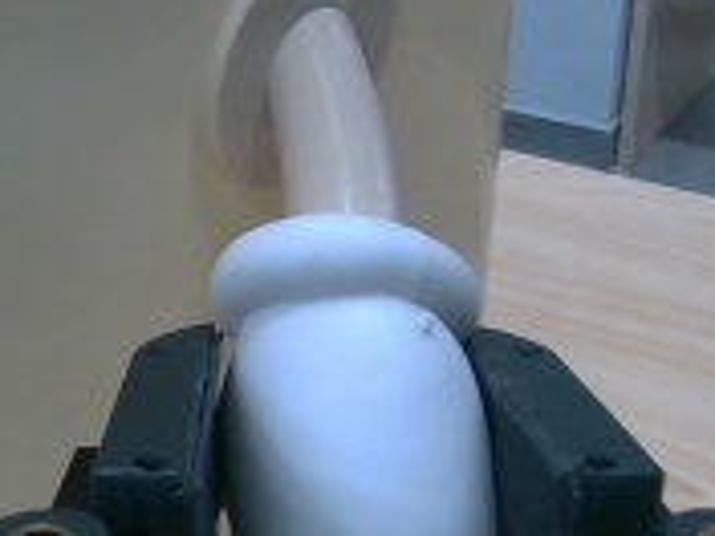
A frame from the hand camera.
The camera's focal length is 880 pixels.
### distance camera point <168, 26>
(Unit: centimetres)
14.1

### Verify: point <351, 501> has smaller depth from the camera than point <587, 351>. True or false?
true

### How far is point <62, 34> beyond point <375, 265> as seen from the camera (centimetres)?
3.3

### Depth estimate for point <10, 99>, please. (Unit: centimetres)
12.8

